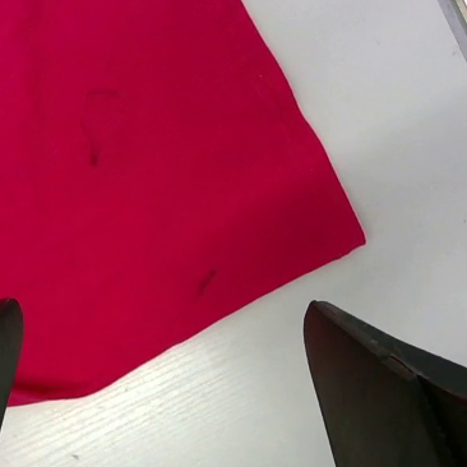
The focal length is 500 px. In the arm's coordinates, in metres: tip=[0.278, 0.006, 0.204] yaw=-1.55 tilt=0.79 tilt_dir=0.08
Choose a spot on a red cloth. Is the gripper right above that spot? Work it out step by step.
Red cloth: pixel (56, 124)
Where the gripper would land: (175, 245)
Error right in the image ≈ -0.082 m
Error up in the image ≈ 0.083 m
Image right, in the arm's axes = (cos(yaw), sin(yaw)) = (cos(-1.55), sin(-1.55)) = (0.021, -1.000)
Image up, in the arm's axes = (-sin(yaw), cos(yaw)) = (1.000, 0.021)
Move = error right · image right + error up · image up = -0.082 · (0.021, -1.000) + 0.083 · (1.000, 0.021) = (0.081, 0.084) m
Target = tip + move = (0.278, 0.006) + (0.081, 0.084) = (0.359, 0.090) m
Distance to move = √(0.081² + 0.084²) = 0.117 m
Lined up (within 0.02 m)? 0.117 ≥ 0.02, so no
